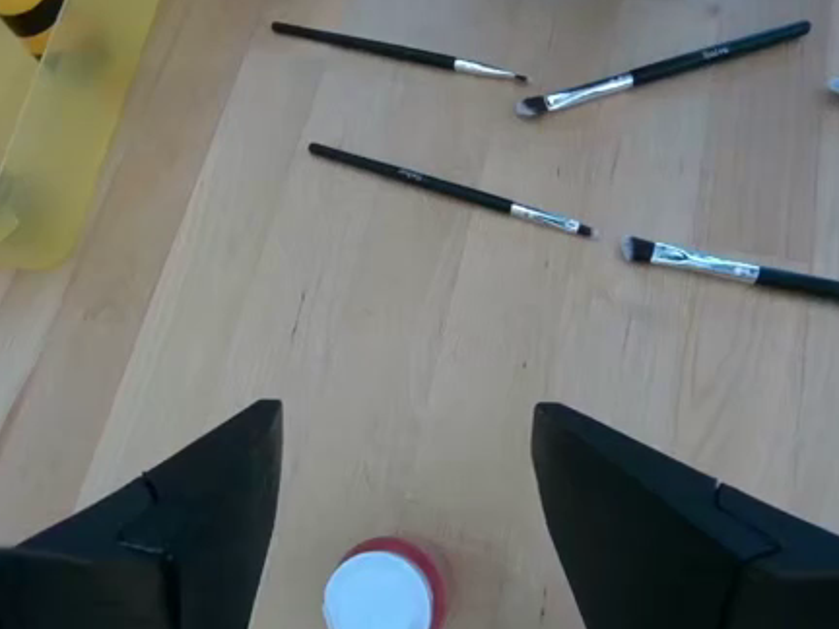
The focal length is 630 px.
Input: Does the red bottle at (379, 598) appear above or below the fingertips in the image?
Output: below
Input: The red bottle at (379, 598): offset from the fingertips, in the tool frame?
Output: left by 0.2 centimetres, down by 6.3 centimetres, forward by 2.6 centimetres
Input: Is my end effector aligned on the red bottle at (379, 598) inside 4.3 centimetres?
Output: no
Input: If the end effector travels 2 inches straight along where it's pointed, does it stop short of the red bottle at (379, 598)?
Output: no
